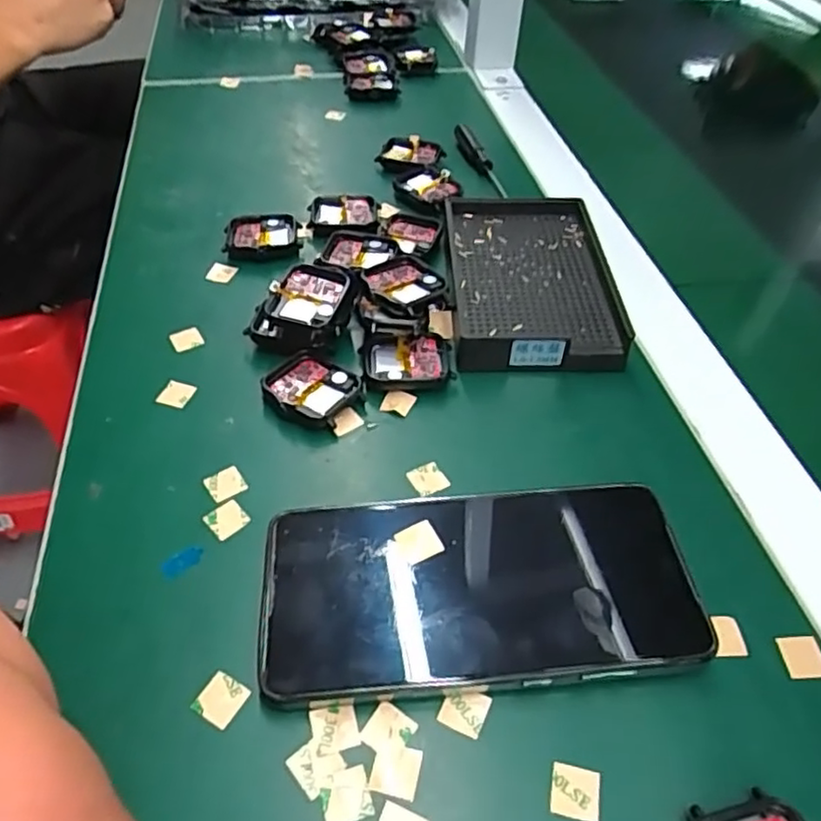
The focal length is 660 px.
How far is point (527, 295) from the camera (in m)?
0.374
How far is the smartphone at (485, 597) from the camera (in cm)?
25.6
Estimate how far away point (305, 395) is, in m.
0.323
